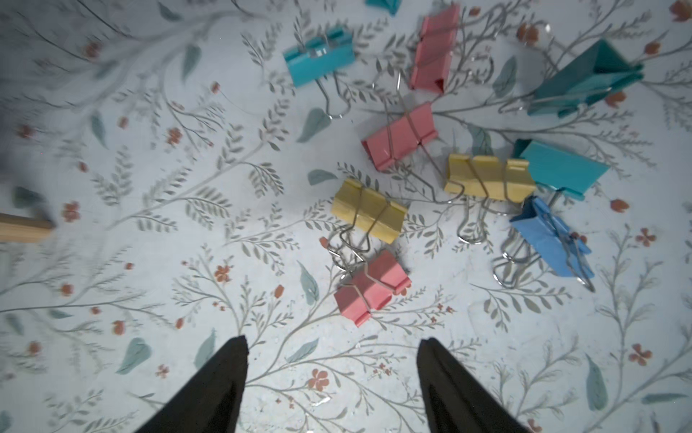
**How far past the fingertips, in the pointing direction, is the yellow clip seen at <387, 226>?**
84 millimetres.

**Along the line the hand is pointing, how far ahead of the fingertips does the teal clip seen at <558, 169> lie?**
99 millimetres.

**Would the gripper still be short of the blue clip seen at <541, 227> after advancing 50 millimetres in the direction it points?**
Yes.

**From what the wrist cam shows, up or down to be dead-on the teal clip seen at <558, 169>?**
Up.

**Would lining up on the blue clip seen at <541, 227> mean heading right?**
Yes.

